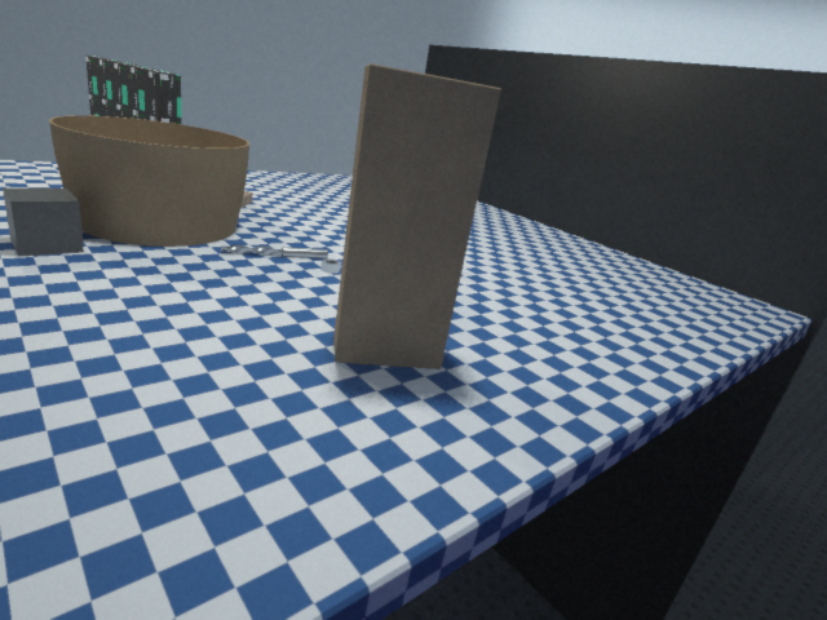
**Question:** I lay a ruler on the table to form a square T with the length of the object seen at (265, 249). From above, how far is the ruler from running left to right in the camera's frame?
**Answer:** 66°.

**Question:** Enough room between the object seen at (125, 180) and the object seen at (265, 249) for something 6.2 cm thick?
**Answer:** No.

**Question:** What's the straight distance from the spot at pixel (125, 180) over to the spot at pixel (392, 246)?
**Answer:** 32.1 cm.

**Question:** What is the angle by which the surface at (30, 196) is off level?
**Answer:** 2°.

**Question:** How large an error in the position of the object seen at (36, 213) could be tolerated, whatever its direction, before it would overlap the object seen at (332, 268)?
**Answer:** 23.1 cm.

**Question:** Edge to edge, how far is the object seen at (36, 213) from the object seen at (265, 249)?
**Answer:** 12.7 cm.

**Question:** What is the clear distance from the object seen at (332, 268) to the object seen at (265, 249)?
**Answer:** 2.5 cm.

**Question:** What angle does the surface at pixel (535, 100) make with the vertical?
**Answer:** 0°.

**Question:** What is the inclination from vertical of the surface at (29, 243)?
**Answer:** 0°.

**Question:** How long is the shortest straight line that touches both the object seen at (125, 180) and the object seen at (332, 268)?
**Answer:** 12.9 cm.

